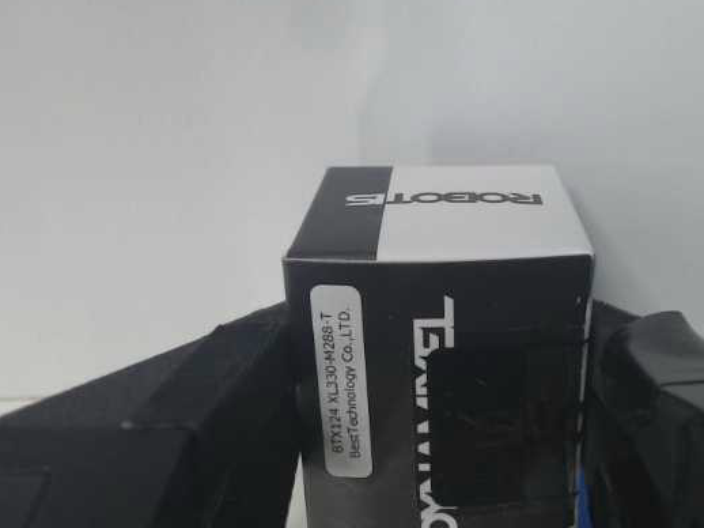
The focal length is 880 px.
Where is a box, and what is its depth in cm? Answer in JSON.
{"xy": [439, 281], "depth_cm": 12.7}
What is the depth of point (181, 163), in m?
0.191
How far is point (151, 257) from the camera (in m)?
0.202
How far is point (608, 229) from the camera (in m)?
0.191
